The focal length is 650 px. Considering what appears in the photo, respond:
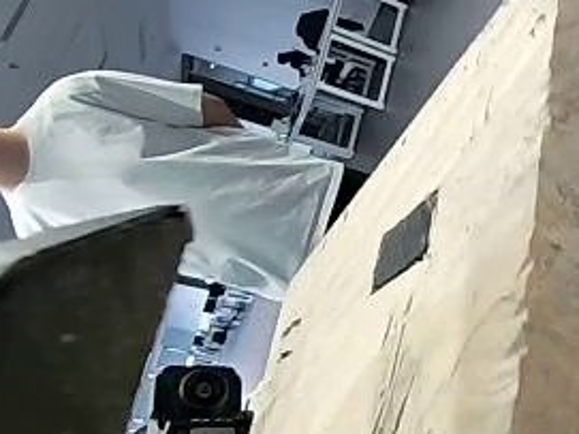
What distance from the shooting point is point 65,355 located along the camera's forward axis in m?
0.08

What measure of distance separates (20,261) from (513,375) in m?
0.05

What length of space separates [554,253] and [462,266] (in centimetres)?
2.1

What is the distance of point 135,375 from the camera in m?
0.09

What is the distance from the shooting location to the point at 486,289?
0.07 meters

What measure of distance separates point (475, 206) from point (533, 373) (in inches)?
1.35

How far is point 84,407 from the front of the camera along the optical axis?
0.269 ft

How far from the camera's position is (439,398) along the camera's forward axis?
0.256ft

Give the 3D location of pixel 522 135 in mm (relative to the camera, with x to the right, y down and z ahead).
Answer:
(30, -11, 82)

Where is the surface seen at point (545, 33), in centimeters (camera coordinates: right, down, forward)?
(3.6, -2.6, 8.5)

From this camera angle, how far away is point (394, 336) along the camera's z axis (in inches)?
4.29

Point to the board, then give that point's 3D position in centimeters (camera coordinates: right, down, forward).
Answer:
[539, 345], at (2.5, 1.3, 6.2)

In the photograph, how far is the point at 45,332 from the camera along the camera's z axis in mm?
77

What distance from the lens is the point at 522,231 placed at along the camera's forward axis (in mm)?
70
